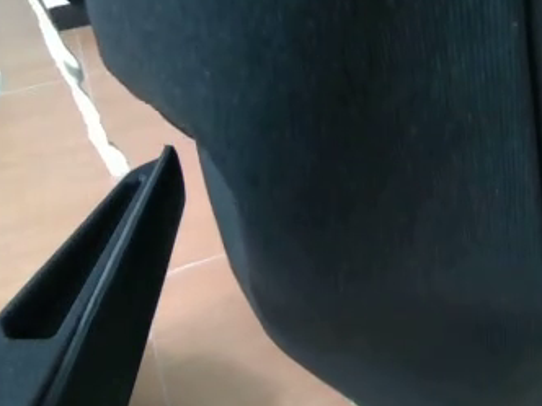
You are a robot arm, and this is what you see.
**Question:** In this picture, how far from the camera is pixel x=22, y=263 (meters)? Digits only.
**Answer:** 1.329

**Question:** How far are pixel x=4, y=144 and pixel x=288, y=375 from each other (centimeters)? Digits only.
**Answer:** 103.1

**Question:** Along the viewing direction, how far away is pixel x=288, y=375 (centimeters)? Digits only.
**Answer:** 114.9

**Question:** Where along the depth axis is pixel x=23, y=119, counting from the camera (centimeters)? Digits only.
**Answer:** 162.0

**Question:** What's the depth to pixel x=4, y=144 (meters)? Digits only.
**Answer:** 1.562

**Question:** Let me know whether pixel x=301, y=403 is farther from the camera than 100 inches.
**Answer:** No

